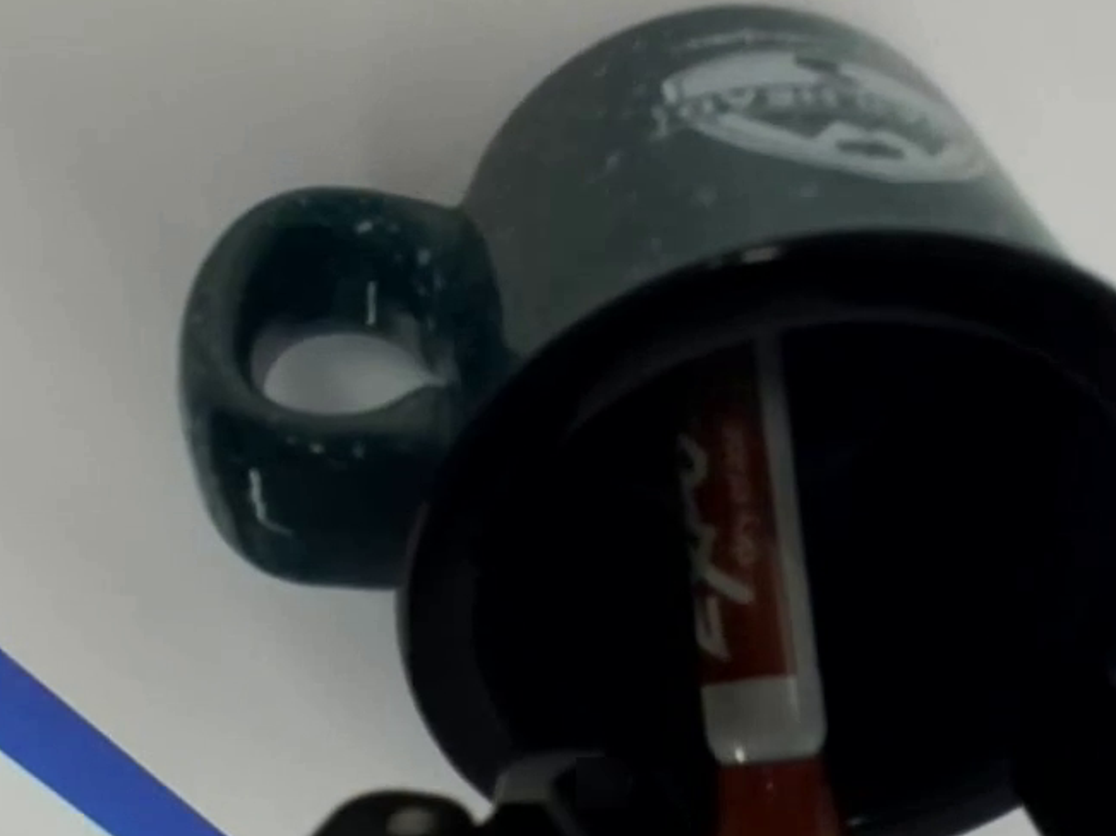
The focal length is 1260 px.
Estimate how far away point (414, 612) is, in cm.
14.9
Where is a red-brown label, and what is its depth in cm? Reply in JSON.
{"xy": [746, 646], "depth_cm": 17.1}
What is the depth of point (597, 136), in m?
0.166
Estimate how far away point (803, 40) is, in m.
0.178
